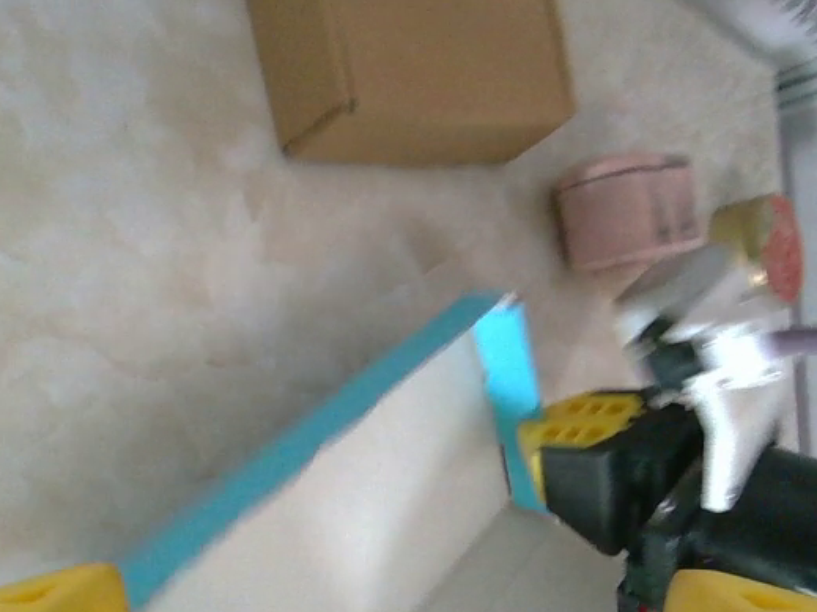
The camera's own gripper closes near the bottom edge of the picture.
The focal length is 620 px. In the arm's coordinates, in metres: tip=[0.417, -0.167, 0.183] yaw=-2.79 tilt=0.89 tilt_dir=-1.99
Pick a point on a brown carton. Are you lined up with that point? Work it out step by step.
Brown carton: pixel (417, 70)
Where the gripper would land, going straight down: (97, 518)
Offset right in the image ≈ 0.095 m
Offset up in the image ≈ 0.179 m
Image right, in the arm's axes = (cos(yaw), sin(yaw)) = (cos(-2.79), sin(-2.79)) = (-0.939, -0.344)
Image up, in the arm's axes = (-sin(yaw), cos(yaw)) = (0.344, -0.939)
Move = offset right * image right + offset up * image up = 0.095 * (-0.939, -0.344) + 0.179 * (0.344, -0.939) = (-0.028, -0.201) m
New position = tip + move = (0.417, -0.167) + (-0.028, -0.201) = (0.389, -0.368) m
Distance to move = sqrt((-0.028)^2 + (-0.201)^2) = 0.203 m
Lined up (within 0.02 m)? 0.203 >= 0.02, so no
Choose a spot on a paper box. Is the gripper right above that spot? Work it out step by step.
Paper box: pixel (354, 526)
Where the gripper would land, going straight down: (97, 518)
Offset right in the image ≈ 0.095 m
Offset up in the image ≈ -0.007 m
Image right, in the arm's axes = (cos(yaw), sin(yaw)) = (cos(-2.79), sin(-2.79)) = (-0.939, -0.344)
Image up, in the arm's axes = (-sin(yaw), cos(yaw)) = (0.344, -0.939)
Move = offset right * image right + offset up * image up = 0.095 * (-0.939, -0.344) + (-0.007) * (0.344, -0.939) = (-0.092, -0.026) m
New position = tip + move = (0.417, -0.167) + (-0.092, -0.026) = (0.325, -0.193) m
Distance to move = sqrt((-0.092)^2 + (-0.026)^2) = 0.096 m
Lined up (within 0.02 m)? 0.096 >= 0.02, so no
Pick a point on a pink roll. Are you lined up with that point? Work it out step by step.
Pink roll: pixel (625, 211)
Where the gripper would land, going straight down: (97, 518)
Offset right in the image ≈ 0.254 m
Offset up in the image ≈ 0.160 m
Image right, in the arm's axes = (cos(yaw), sin(yaw)) = (cos(-2.79), sin(-2.79)) = (-0.939, -0.344)
Image up, in the arm's axes = (-sin(yaw), cos(yaw)) = (0.344, -0.939)
Move = offset right * image right + offset up * image up = 0.254 * (-0.939, -0.344) + 0.160 * (0.344, -0.939) = (-0.183, -0.238) m
New position = tip + move = (0.417, -0.167) + (-0.183, -0.238) = (0.234, -0.405) m
Distance to move = sqrt((-0.183)^2 + (-0.238)^2) = 0.300 m
Lined up (within 0.02 m)? 0.300 >= 0.02, so no
